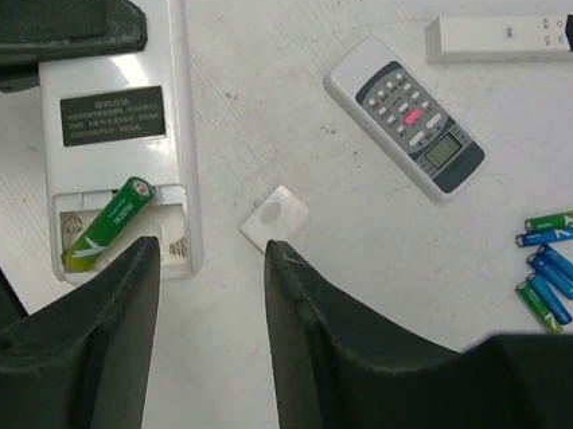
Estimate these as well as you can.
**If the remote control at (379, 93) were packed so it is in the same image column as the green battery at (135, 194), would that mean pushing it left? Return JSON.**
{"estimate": "yes"}

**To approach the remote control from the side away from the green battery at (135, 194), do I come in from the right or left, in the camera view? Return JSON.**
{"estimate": "right"}

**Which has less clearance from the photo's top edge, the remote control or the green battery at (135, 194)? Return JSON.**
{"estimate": "the remote control"}

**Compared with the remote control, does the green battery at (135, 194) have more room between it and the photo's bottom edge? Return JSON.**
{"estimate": "no"}

